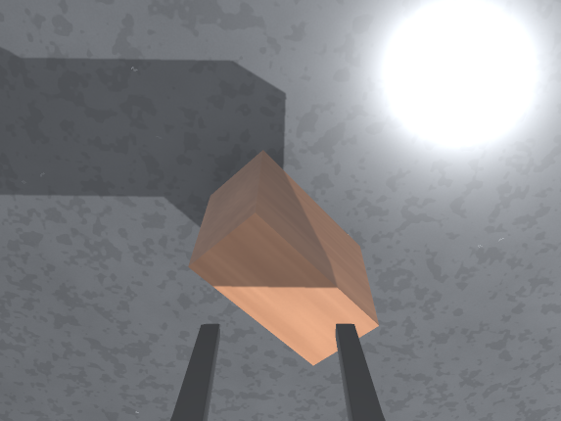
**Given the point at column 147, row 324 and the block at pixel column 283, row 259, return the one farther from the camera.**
Seen from the camera, of the point at column 147, row 324 and the block at pixel column 283, row 259 the further one is the point at column 147, row 324.

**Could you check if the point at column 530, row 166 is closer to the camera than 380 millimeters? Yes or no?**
yes

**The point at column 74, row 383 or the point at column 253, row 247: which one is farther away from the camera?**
Of the pair the point at column 74, row 383 and the point at column 253, row 247, the one farther out is the point at column 74, row 383.

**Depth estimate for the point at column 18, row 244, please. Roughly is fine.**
The z-distance from the camera to the point at column 18, row 244 is 251 millimeters.

